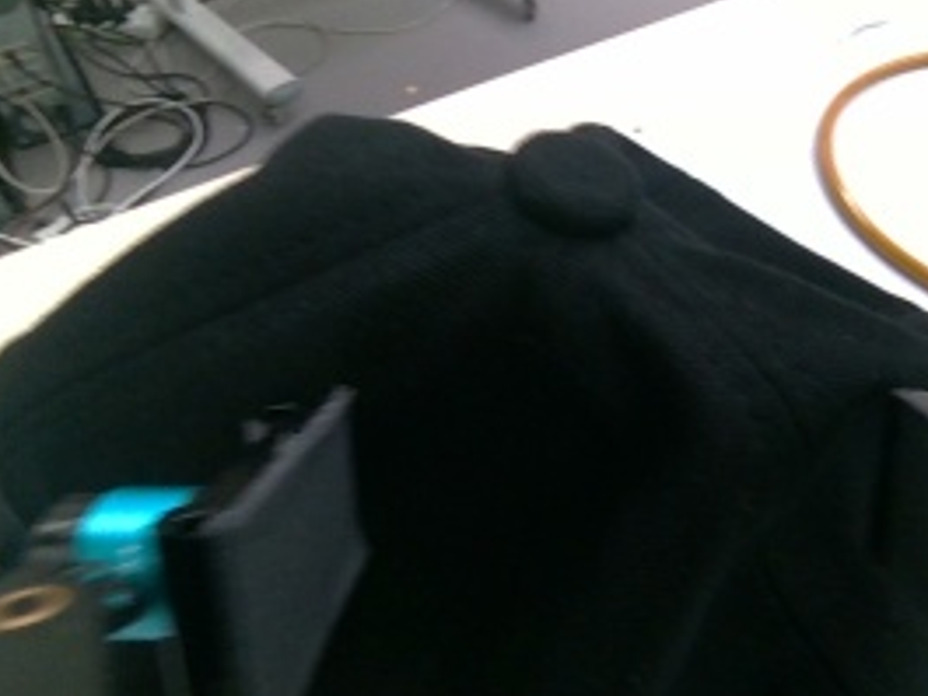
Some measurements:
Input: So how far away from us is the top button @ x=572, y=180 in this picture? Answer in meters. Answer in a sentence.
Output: The estimated depth of the top button @ x=572, y=180 from the camera is 0.089 m.
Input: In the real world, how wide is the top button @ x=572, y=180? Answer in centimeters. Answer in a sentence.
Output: In reality, the top button @ x=572, y=180 is 1.6 cm wide.
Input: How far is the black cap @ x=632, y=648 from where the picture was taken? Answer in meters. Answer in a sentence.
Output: The black cap @ x=632, y=648 has a depth from the camera of 0.091 m.
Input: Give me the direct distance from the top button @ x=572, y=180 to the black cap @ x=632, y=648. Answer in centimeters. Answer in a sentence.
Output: The straight-line distance between the top button @ x=572, y=180 and the black cap @ x=632, y=648 is 5.6 cm.
